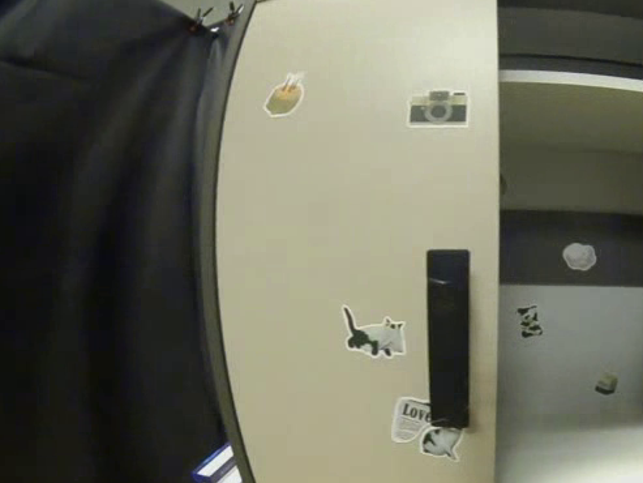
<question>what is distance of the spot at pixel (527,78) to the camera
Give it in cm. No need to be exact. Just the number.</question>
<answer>32</answer>
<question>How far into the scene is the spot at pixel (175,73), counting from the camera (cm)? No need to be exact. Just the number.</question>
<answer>89</answer>
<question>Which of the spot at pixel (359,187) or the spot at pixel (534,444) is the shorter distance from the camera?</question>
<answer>spot at pixel (359,187)</answer>
